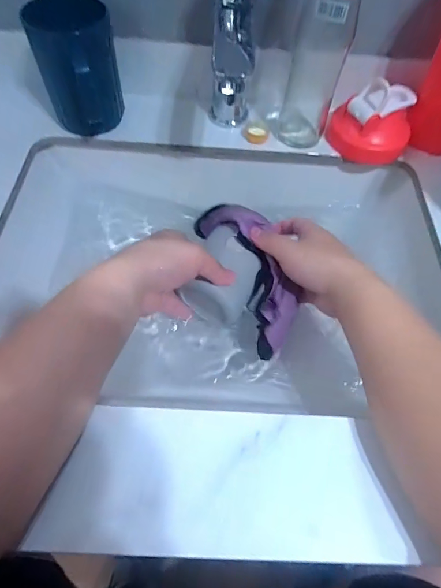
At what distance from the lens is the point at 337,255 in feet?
1.108

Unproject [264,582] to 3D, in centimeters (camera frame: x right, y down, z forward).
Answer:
(10.1, 66.6, 85.6)

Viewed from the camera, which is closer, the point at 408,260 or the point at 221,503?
the point at 221,503

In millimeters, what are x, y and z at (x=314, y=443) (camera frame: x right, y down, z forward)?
(70, 110, 273)

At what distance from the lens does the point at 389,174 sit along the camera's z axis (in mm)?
455

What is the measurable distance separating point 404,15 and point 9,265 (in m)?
0.513

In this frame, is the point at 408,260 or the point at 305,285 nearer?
the point at 305,285

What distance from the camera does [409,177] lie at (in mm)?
431

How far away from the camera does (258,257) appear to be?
0.392m

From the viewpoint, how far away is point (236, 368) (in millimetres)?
403

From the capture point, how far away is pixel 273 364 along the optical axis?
40.2cm

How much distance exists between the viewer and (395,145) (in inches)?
16.82

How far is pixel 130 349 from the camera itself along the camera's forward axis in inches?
15.94

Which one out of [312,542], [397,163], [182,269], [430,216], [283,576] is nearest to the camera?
[312,542]

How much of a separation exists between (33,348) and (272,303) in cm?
22.1

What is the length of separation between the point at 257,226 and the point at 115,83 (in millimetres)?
223

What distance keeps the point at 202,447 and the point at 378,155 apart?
0.372m

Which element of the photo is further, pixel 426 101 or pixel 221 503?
pixel 426 101

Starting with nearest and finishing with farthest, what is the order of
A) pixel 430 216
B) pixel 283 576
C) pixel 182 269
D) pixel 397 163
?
pixel 182 269 → pixel 430 216 → pixel 397 163 → pixel 283 576

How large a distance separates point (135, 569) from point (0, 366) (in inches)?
36.94

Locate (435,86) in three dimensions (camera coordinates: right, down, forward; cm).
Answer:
(22.9, -22.1, 39.5)

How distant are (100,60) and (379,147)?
0.318 meters

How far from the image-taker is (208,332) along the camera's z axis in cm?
44.3
